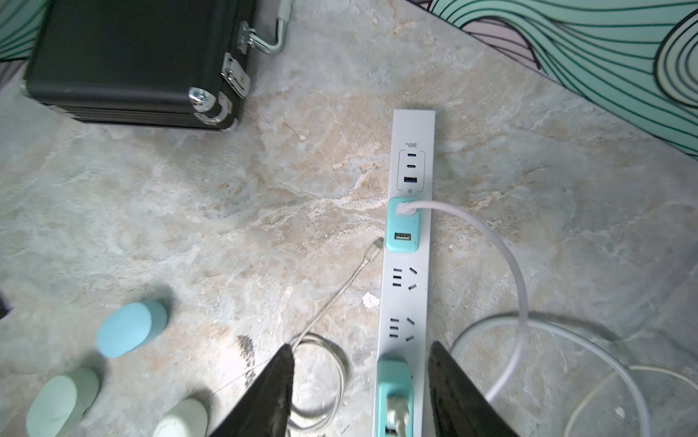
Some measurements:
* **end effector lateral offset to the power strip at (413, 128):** Right by 2.3 inches
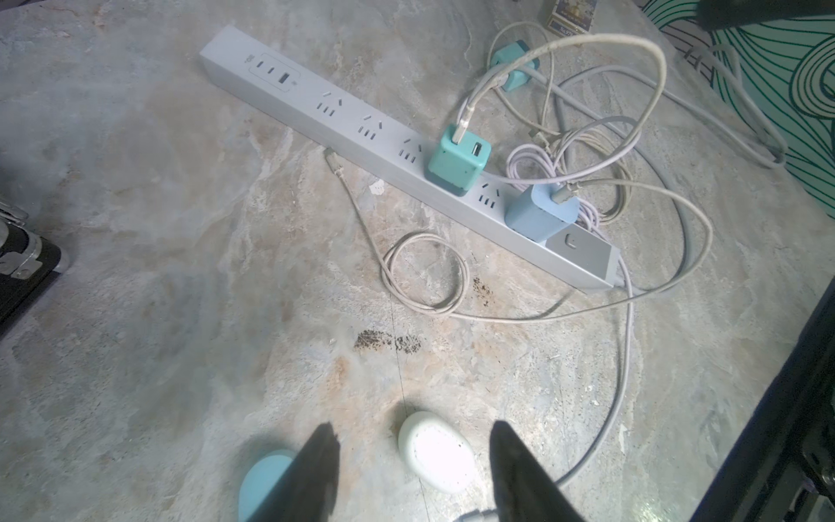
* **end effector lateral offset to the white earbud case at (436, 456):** Right by 0.7 inches
